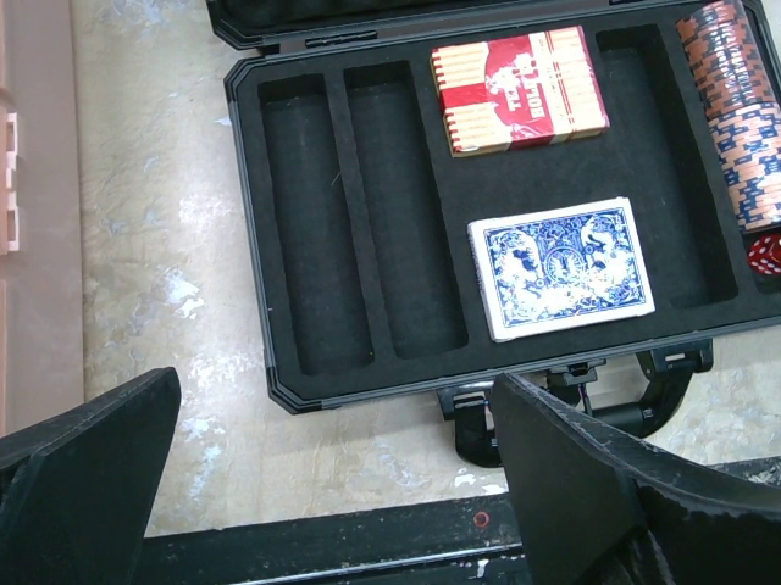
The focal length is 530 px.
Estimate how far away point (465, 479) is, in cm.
32.7
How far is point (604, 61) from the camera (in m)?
0.339
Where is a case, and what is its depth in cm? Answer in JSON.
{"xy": [366, 201], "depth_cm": 31.9}
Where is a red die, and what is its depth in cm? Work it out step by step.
Location: (773, 250)
Edges: (773, 234), (773, 274)
Span in the image = 274 − 234 = 40 px
Real span ≈ 2.4 cm
Distance from the camera = focal length × real span / span in the image = 530 × 2.4 / 40 = 31.8 cm
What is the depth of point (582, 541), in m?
0.090
